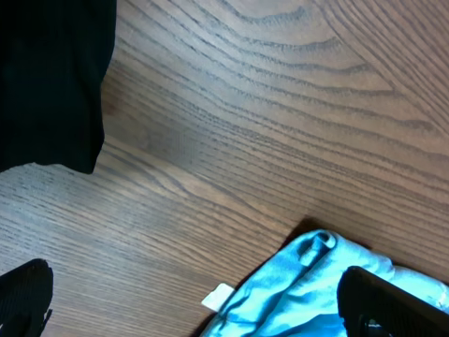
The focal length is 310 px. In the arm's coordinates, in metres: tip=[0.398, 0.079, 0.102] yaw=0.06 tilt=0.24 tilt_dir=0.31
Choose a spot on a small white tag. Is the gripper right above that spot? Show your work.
Small white tag: at (216, 299)
Where the gripper would land: (156, 156)
Error right in the picture ≈ 0.045 m
Error up in the picture ≈ -0.132 m
Picture right, in the arm's axes = (cos(yaw), sin(yaw)) = (cos(0.06), sin(0.06)) = (0.998, 0.060)
Picture up, in the arm's axes = (-sin(yaw), cos(yaw)) = (-0.060, 0.998)
Move = error right · picture right + error up · picture up = 0.045 · (0.998, 0.060) + (-0.132) · (-0.060, 0.998) = (0.053, -0.129) m
Goal = tip + move = (0.398, 0.079) + (0.053, -0.129) = (0.451, -0.050) m
Length of the move = √(0.053² + (-0.129)²) = 0.139 m
Lined up (within 0.02 m)? 0.139 ≥ 0.02, so no
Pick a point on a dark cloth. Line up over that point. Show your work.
Dark cloth: at (50, 36)
Where the gripper would land: (156, 156)
Error right in the picture ≈ -0.040 m
Error up in the picture ≈ 0.070 m
Picture right, in the arm's axes = (cos(yaw), sin(yaw)) = (cos(0.06), sin(0.06)) = (0.998, 0.060)
Picture up, in the arm's axes = (-sin(yaw), cos(yaw)) = (-0.060, 0.998)
Move = error right · picture right + error up · picture up = -0.040 · (0.998, 0.060) + 0.070 · (-0.060, 0.998) = (-0.044, 0.067) m
Goal = tip + move = (0.398, 0.079) + (-0.044, 0.067) = (0.354, 0.146) m
Length of the move = √((-0.044)² + 0.067²) = 0.080 m
Lined up to begin with (within 0.02 m)? 0.080 ≥ 0.02, so no
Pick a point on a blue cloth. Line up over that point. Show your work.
Blue cloth: at (282, 305)
Where the gripper would land: (156, 156)
Error right in the picture ≈ 0.097 m
Error up in the picture ≈ -0.133 m
Picture right, in the arm's axes = (cos(yaw), sin(yaw)) = (cos(0.06), sin(0.06)) = (0.998, 0.060)
Picture up, in the arm's axes = (-sin(yaw), cos(yaw)) = (-0.060, 0.998)
Move = error right · picture right + error up · picture up = 0.097 · (0.998, 0.060) + (-0.133) · (-0.060, 0.998) = (0.105, -0.127) m
Goal = tip + move = (0.398, 0.079) + (0.105, -0.127) = (0.503, -0.048) m
Length of the move = √(0.105² + (-0.127)²) = 0.165 m
Lined up to begin with (within 0.02 m)? 0.165 ≥ 0.02, so no
